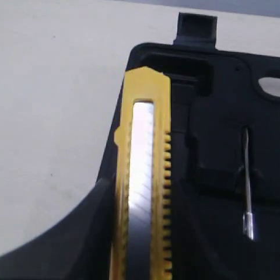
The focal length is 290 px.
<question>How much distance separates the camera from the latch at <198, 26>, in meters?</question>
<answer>It's 0.230m away.</answer>
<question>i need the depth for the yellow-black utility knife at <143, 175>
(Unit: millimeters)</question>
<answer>Close to 114mm.</answer>
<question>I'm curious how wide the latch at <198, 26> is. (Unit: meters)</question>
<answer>About 0.031m, judging by the image.</answer>
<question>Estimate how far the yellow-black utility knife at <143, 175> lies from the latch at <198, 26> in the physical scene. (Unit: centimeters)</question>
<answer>My estimate is 16.0cm.</answer>
